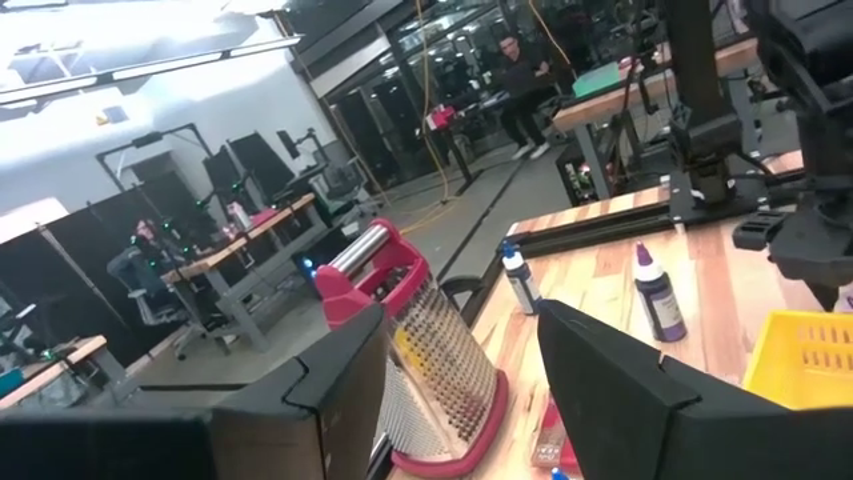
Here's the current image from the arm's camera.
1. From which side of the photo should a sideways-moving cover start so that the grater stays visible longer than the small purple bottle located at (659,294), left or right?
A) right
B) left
A
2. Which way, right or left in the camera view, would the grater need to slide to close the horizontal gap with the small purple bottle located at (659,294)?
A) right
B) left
A
